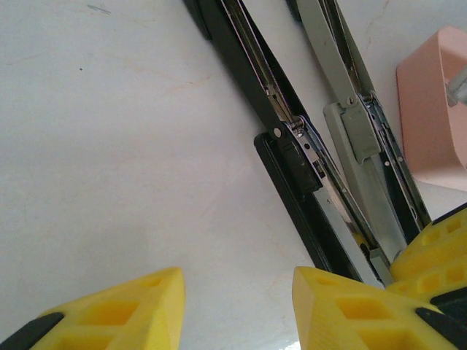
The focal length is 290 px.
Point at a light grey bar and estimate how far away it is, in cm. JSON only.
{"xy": [357, 132], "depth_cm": 20.2}
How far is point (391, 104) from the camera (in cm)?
25.0
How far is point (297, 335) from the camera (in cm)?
17.1
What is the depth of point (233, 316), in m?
0.160
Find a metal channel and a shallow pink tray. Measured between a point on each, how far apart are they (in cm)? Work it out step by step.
Metal channel: pixel (311, 154), depth: about 17.1 cm
Shallow pink tray: pixel (430, 117), depth: about 21.7 cm
Difference across the image: about 10.9 cm
Depth difference = 21.7 - 17.1 = 4.6 cm
Straight-line distance = sqrt(difference across the image^2 + depth difference^2) = sqrt(10.9^2 + 4.6^2) = 11.8 cm
